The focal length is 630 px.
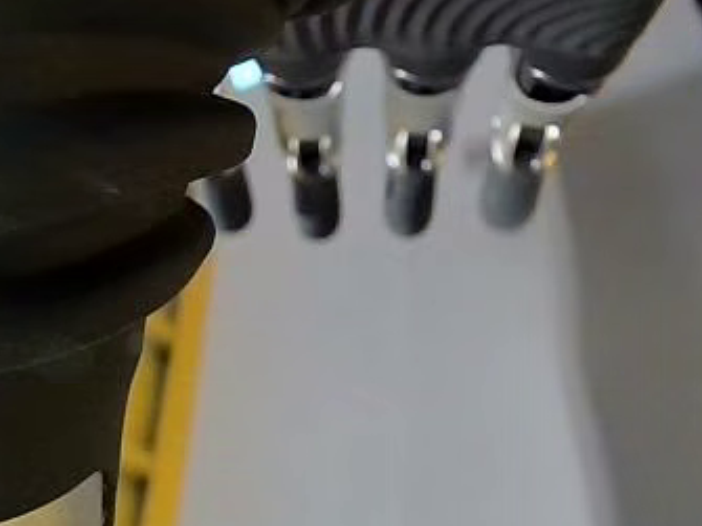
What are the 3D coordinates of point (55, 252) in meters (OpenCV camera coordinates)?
(-0.026, -0.001, 0.056)

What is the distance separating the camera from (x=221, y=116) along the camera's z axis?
0.201 feet

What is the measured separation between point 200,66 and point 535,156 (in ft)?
0.376

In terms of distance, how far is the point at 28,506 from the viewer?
7.1 cm

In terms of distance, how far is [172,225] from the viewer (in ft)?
0.222

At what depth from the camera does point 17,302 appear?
0.178ft

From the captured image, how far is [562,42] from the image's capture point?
8.7cm

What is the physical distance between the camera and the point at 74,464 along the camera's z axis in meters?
0.073

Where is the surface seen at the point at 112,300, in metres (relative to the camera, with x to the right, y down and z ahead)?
(-0.023, 0.004, 0.061)

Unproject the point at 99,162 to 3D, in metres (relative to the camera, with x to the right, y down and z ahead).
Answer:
(-0.020, -0.008, 0.052)

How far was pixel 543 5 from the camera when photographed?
8.0 cm

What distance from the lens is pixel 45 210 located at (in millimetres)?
50

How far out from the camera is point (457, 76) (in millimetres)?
133

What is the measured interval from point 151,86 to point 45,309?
2.2 centimetres
